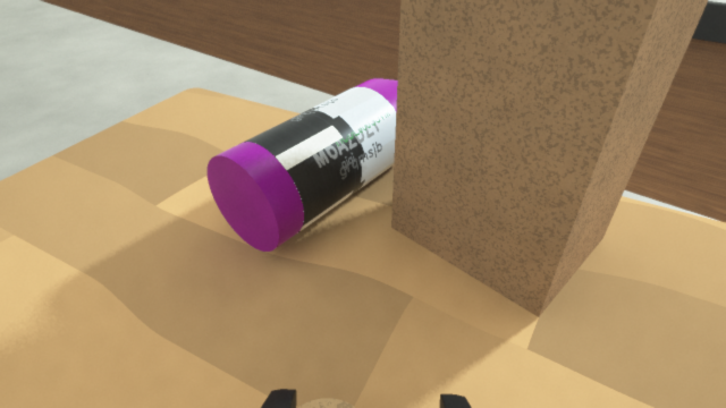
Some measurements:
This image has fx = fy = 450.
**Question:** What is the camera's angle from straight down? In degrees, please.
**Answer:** approximately 52 degrees

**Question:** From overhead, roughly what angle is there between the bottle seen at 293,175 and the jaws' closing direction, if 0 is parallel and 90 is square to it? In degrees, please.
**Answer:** approximately 52 degrees

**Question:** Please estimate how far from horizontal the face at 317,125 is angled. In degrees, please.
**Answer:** approximately 13 degrees

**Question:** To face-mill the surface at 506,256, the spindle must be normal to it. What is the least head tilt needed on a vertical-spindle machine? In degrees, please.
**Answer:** approximately 90 degrees

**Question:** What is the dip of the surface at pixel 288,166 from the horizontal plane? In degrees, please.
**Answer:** approximately 39 degrees

